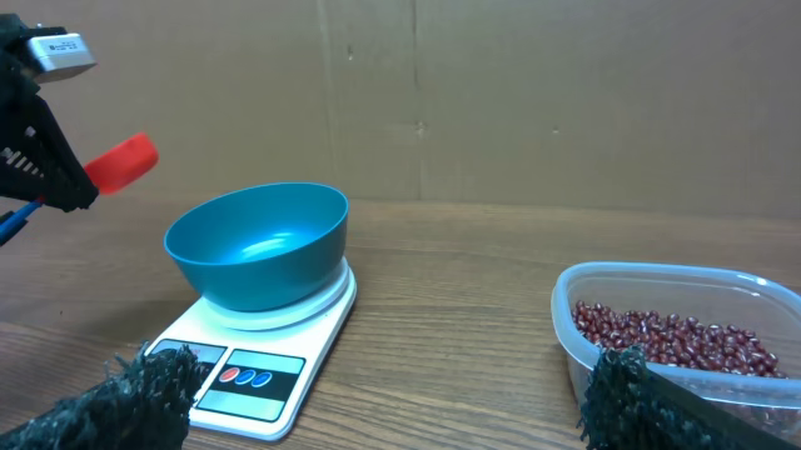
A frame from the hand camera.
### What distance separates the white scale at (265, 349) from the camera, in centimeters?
approx. 33.6 centimeters

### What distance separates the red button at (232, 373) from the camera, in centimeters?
approx. 31.8 centimeters

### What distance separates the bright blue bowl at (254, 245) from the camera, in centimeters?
approx. 44.9 centimeters

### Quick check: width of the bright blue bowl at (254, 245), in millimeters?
approx. 137 millimeters

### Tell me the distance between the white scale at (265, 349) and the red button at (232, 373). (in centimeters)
approx. 3.1 centimeters

